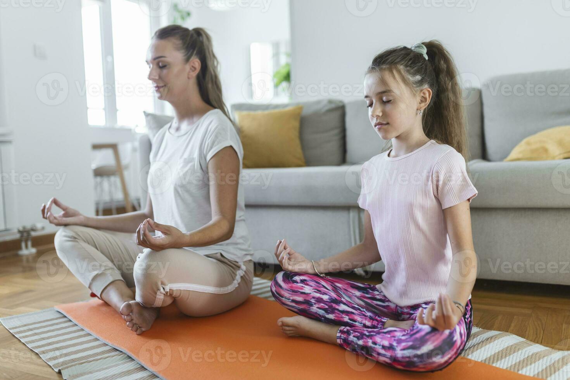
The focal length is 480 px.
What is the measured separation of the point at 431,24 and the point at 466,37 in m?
0.25

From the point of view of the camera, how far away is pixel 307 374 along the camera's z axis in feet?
3.39

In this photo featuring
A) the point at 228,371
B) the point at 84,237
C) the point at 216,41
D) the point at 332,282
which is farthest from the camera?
the point at 216,41

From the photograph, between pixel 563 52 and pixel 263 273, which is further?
pixel 563 52

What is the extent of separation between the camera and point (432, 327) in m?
0.95

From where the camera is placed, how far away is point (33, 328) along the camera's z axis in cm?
145

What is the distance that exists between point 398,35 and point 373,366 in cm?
264

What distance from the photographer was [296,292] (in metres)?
1.23

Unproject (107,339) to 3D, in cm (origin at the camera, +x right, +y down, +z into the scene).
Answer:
(-48, 40, 130)

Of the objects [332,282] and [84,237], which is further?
[84,237]

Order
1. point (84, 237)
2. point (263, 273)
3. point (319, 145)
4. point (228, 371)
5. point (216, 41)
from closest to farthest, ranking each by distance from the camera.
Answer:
point (228, 371) < point (84, 237) < point (263, 273) < point (319, 145) < point (216, 41)

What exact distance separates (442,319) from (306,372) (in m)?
0.33

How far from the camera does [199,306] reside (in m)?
1.36

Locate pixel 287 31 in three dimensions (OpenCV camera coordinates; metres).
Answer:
(0.03, -1.95, 5.94)

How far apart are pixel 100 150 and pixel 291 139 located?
262 centimetres

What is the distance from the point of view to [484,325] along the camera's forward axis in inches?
55.0

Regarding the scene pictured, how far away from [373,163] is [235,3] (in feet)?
12.9

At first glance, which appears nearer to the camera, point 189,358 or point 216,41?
point 189,358

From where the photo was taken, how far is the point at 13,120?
9.57 feet

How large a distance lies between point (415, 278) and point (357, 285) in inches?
7.5

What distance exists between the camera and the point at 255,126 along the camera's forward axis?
2.59m

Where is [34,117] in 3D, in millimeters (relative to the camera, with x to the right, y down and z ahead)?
(-1579, -459, 3047)

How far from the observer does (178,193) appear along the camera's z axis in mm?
1458
